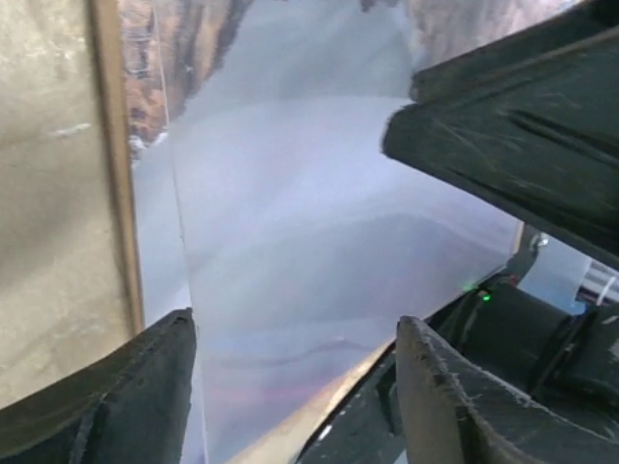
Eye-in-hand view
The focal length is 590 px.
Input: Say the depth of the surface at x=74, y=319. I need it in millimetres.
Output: 171 mm.
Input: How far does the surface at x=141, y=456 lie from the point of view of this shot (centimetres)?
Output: 10 cm.
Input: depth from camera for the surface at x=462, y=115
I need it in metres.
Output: 0.16 m.
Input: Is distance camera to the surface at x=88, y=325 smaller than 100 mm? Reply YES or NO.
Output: NO.
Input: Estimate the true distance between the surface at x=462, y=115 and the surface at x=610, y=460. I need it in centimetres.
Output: 11 cm.
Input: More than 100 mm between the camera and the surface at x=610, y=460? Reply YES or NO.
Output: NO.
